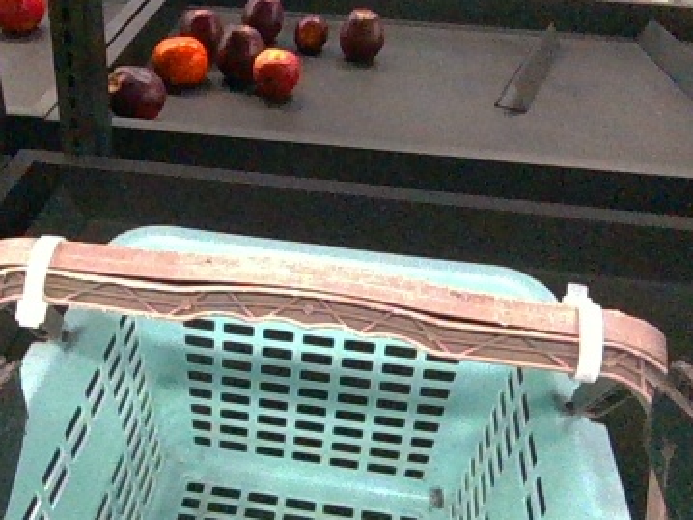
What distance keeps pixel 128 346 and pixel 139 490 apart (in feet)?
0.346

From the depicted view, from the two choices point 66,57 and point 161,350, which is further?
point 66,57

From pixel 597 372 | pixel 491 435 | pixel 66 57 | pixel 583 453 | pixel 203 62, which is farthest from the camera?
pixel 203 62

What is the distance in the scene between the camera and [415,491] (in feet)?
1.944

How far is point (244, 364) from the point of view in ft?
1.810

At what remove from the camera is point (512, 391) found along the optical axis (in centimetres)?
50.5

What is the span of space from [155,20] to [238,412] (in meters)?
0.982

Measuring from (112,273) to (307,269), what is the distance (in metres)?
0.076

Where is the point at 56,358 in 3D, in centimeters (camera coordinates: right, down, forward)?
(-15.3, 5.2, 39.6)

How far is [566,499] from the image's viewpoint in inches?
15.16

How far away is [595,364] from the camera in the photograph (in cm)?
27.8

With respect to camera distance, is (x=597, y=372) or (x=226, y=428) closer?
(x=597, y=372)

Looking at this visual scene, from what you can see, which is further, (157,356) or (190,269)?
(157,356)

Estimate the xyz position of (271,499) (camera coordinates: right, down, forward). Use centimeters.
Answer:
(-5.7, 17.7, 57.9)

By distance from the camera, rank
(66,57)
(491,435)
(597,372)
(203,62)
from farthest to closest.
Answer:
(203,62)
(66,57)
(491,435)
(597,372)

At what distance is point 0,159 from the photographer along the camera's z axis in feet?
2.806

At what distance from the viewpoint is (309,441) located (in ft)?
1.917

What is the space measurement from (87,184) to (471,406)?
1.679ft

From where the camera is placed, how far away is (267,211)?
0.842m

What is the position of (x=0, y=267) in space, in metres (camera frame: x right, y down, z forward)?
(-0.138, 0.003, 0.296)

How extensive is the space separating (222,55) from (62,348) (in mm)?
918

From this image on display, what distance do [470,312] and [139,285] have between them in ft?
0.409

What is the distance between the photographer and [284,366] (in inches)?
21.67
